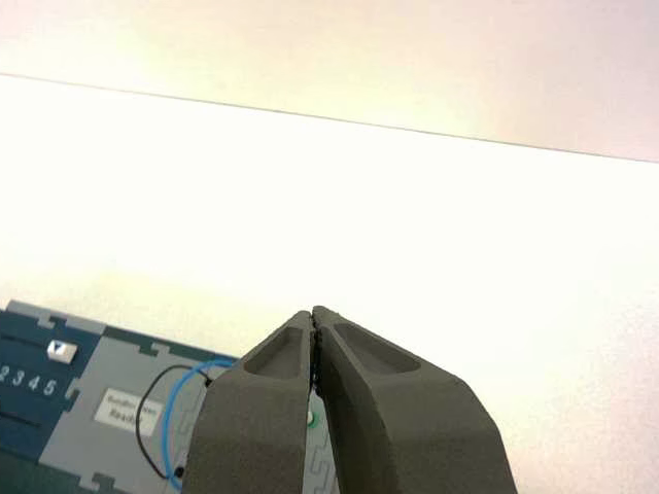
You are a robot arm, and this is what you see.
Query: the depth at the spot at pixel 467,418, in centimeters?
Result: The distance between the lens and the spot at pixel 467,418 is 7.5 centimeters.
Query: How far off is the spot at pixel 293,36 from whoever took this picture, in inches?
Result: The z-distance from the camera to the spot at pixel 293,36 is 19.9 inches.
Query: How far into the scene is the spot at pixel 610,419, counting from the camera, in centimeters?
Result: The distance between the lens and the spot at pixel 610,419 is 39.4 centimeters.
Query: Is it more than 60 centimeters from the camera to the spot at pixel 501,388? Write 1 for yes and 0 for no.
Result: 0
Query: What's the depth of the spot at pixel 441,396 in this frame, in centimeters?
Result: The spot at pixel 441,396 is at a depth of 8.1 centimeters.
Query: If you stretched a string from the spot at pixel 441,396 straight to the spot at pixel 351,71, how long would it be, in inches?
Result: Straight-line distance, the spot at pixel 441,396 to the spot at pixel 351,71: 19.8 inches.
